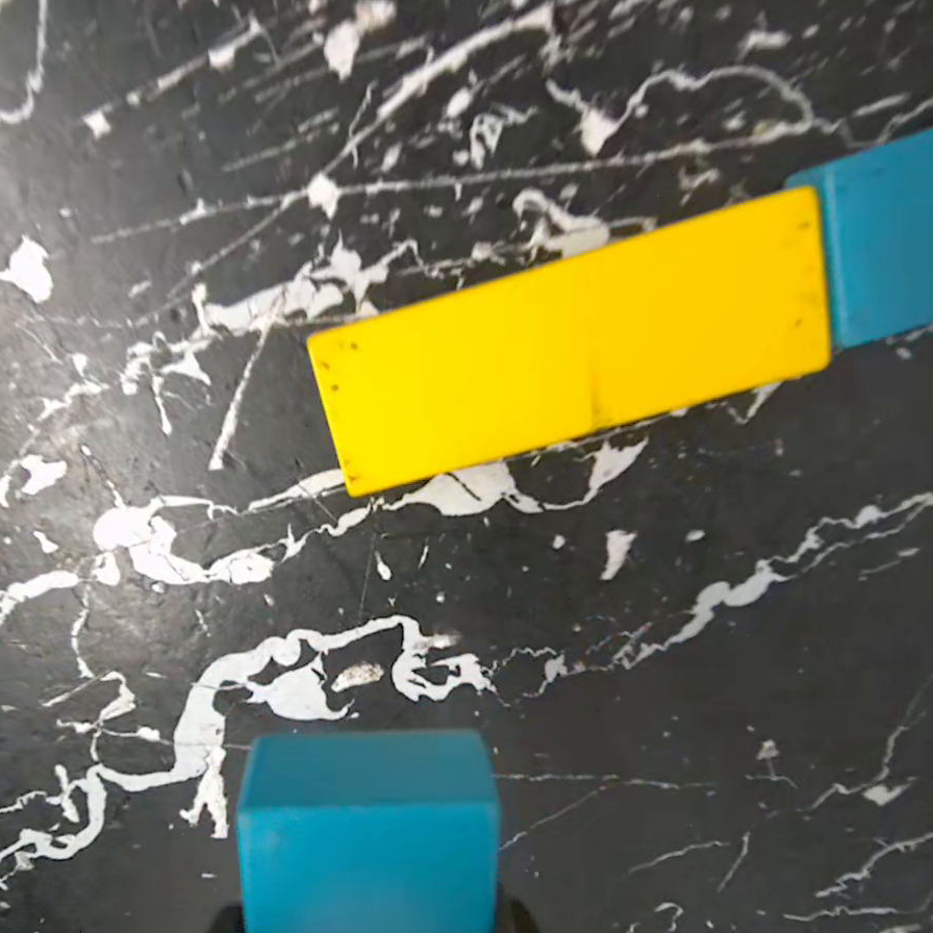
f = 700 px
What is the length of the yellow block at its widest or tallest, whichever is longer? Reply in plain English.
Taking its longest dimension, the yellow block measures about 9.1 centimeters.
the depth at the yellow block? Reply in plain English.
As far as I can tell, the yellow block is 12.4 centimeters from the camera.
